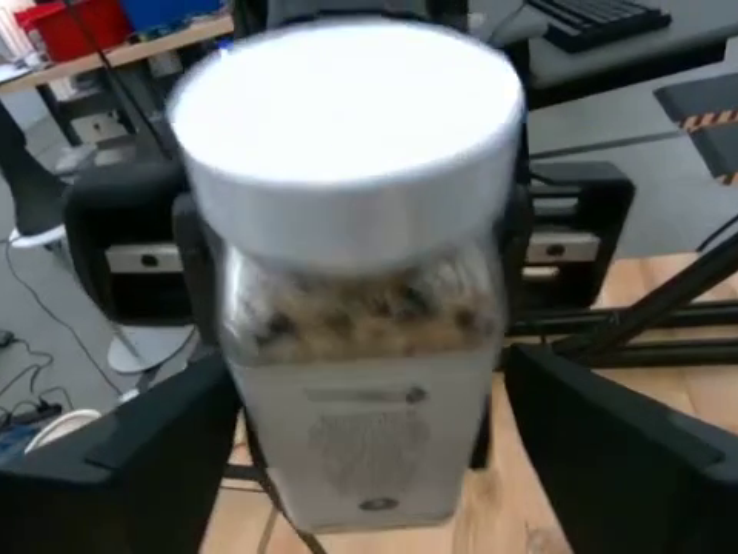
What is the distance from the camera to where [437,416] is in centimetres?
8.0

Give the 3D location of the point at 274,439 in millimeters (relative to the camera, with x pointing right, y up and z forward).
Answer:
(-16, -28, 85)

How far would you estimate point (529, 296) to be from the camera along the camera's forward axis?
0.639 feet

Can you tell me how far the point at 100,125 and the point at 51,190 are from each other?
2.59 m

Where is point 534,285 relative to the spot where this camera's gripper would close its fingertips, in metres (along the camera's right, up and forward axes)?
(0.060, 0.017, 0.086)

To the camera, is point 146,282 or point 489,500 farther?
point 489,500

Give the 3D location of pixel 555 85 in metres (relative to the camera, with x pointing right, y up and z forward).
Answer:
(0.313, 0.322, 0.860)

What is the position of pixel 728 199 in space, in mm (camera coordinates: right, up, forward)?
(1358, 294, 1971)

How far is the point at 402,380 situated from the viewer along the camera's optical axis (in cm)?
7.3

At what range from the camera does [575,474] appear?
3.32 inches

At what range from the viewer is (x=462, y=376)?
7.3 cm

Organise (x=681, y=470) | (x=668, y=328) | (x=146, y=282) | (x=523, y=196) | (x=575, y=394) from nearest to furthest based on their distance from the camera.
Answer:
(x=681, y=470)
(x=575, y=394)
(x=523, y=196)
(x=146, y=282)
(x=668, y=328)

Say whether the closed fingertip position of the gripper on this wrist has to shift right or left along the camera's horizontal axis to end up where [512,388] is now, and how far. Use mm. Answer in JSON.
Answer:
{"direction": "right", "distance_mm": 28}

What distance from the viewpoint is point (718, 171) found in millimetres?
2108

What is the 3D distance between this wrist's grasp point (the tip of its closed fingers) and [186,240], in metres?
0.08

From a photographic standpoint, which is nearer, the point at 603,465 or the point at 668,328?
the point at 603,465

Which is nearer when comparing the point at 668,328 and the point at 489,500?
the point at 489,500

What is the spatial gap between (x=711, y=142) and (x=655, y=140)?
21.4 cm

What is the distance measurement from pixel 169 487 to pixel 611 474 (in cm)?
6.4

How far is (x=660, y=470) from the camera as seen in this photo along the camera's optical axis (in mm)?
66

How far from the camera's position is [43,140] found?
3772 millimetres

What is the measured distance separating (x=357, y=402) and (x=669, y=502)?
0.139 ft

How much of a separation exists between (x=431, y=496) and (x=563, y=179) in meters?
0.11

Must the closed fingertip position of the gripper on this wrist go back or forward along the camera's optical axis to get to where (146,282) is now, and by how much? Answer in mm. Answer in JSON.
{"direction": "forward", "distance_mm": 67}

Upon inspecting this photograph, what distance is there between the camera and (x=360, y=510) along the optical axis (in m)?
0.10

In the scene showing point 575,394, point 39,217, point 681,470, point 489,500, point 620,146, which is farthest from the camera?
point 620,146

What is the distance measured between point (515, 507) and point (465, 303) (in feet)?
1.52
